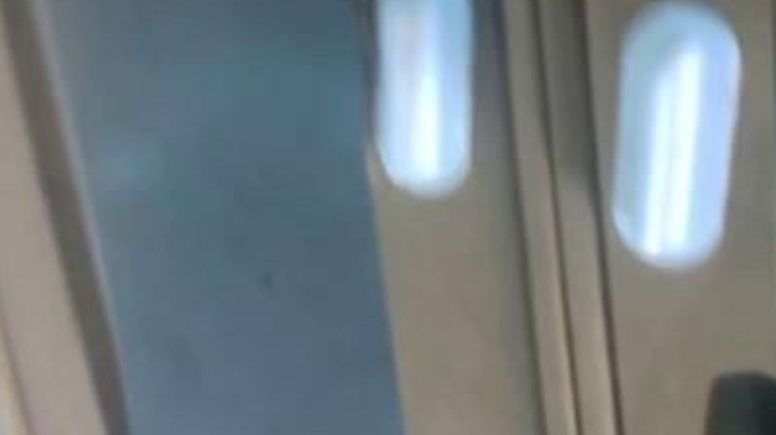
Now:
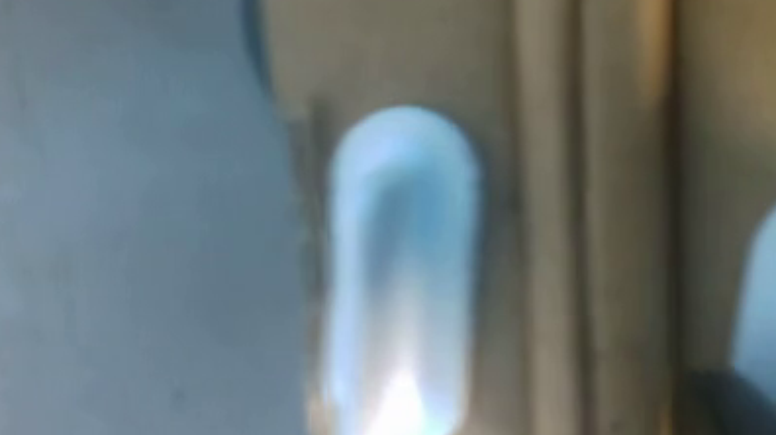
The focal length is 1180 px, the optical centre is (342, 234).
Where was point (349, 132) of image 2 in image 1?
out of view
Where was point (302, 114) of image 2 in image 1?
out of view
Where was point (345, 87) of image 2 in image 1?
out of view
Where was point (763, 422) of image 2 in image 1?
on the gripper
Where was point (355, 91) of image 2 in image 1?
out of view
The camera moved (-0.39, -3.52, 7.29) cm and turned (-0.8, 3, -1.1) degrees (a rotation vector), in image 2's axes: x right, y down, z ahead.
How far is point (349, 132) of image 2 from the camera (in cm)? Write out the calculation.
Same point in image 1: out of view, so can't triangulate
Depth ~ 12.0 cm
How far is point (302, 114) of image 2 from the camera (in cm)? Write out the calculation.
Same point in image 1: out of view, so can't triangulate
Depth ~ 12.1 cm
